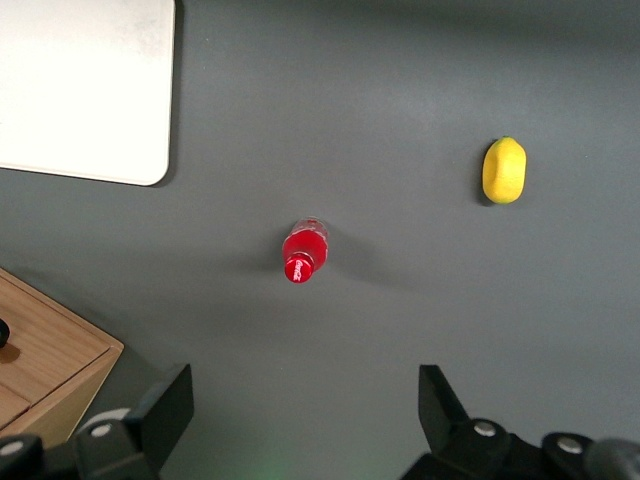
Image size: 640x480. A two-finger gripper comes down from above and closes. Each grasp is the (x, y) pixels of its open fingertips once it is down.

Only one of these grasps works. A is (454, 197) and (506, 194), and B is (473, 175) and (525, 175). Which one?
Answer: B

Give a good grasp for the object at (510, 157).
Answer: [[470, 159], [531, 177]]

